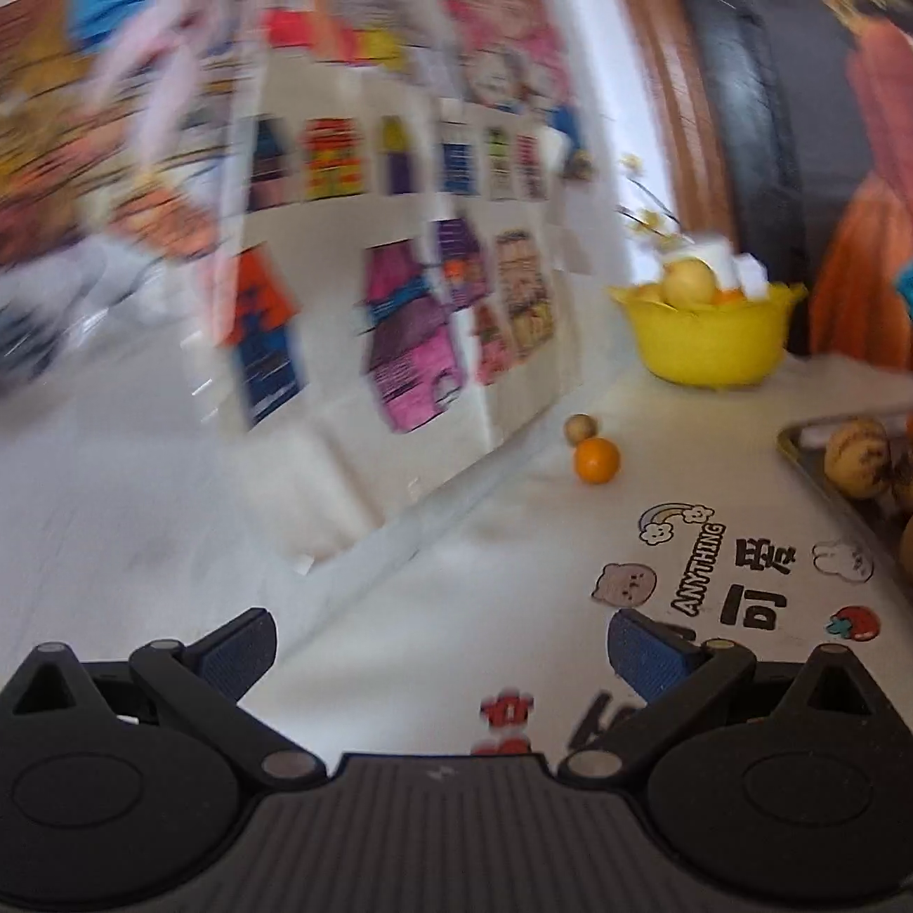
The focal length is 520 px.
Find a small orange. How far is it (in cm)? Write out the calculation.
Location: (595, 458)
Opposite edges: (595, 484), (598, 438)
Apparent span = √((598 − 595)² + (484 − 438)²) = 46 px
Actual span ≈ 3.3 cm
Depth = focal length × actual span / apparent span = 520 × 3.3 / 46 = 37.3 cm
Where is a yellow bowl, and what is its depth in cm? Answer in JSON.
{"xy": [727, 343], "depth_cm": 42.7}
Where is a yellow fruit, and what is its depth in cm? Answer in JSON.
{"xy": [688, 283], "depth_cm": 40.2}
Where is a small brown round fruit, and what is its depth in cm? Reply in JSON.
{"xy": [856, 458], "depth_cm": 24.7}
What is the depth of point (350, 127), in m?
0.230
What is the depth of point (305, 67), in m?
0.193
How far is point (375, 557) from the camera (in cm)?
30.0
